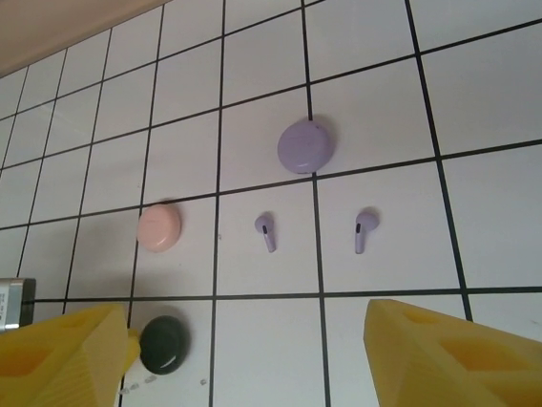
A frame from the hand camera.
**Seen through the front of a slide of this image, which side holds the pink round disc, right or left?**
left

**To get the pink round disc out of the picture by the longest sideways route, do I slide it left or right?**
right

